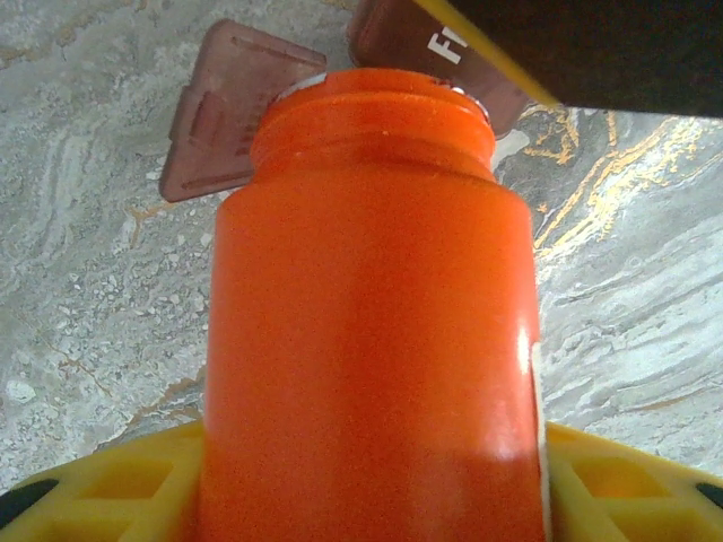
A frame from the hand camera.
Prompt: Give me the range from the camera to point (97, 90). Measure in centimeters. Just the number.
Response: 11.5

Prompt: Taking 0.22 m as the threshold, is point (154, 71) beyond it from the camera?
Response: No

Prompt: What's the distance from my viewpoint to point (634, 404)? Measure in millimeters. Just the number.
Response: 155

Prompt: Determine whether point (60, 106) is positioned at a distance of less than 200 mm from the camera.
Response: Yes

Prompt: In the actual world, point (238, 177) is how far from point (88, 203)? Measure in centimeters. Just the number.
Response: 7.4

